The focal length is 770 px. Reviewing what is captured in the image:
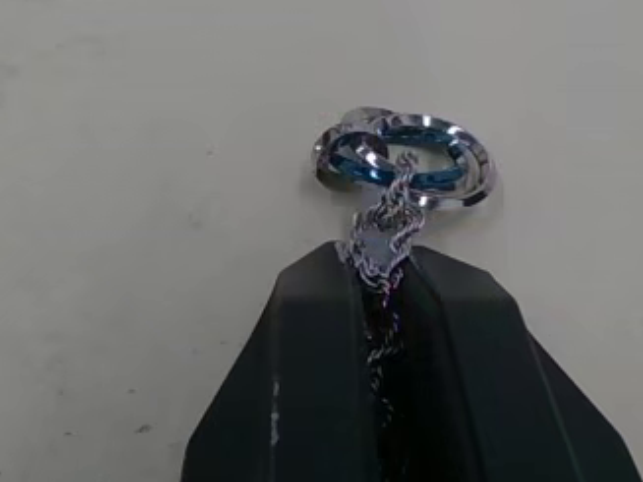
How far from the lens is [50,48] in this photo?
0.125 m

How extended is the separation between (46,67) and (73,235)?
0.111 ft

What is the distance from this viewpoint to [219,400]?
74 millimetres

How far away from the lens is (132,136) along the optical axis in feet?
0.381

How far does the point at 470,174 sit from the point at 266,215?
0.030 metres

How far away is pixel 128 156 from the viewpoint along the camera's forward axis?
11.4 cm

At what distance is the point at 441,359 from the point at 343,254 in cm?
2.8

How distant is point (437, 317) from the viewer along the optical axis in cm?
7.7

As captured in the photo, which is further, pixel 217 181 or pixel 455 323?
pixel 217 181

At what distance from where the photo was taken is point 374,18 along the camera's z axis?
5.22 inches

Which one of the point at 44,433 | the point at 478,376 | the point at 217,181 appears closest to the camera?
the point at 478,376

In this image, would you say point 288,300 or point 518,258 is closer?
point 288,300

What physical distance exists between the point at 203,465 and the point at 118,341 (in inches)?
1.34

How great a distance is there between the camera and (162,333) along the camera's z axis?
3.88 inches

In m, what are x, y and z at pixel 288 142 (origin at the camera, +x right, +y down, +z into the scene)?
(-0.005, -0.015, 0.117)

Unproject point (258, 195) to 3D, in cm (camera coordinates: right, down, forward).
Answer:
(-0.9, -0.7, 11.1)

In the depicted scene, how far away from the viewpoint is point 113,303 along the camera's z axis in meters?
0.101

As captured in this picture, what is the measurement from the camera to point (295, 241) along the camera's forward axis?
10.7 cm

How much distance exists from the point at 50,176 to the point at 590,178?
80mm

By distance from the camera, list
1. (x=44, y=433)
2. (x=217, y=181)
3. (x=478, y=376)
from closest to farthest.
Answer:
(x=478, y=376) → (x=44, y=433) → (x=217, y=181)

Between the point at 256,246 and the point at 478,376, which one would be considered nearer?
the point at 478,376

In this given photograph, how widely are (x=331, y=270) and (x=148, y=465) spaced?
0.101ft

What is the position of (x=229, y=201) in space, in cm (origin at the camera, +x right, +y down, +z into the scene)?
(-1.3, -0.6, 11.0)
